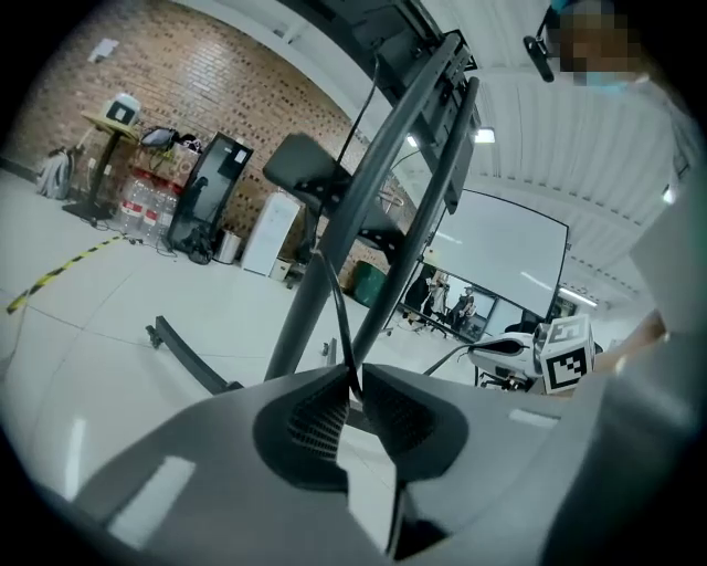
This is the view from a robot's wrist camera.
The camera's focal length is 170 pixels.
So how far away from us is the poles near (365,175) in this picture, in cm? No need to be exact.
I'd say 23 centimeters.
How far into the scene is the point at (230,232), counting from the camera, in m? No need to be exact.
1.40 meters from the camera.
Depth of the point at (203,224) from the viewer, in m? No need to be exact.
The point at (203,224) sits about 1.12 meters away.
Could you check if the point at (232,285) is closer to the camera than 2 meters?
Yes
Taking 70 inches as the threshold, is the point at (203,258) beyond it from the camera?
No
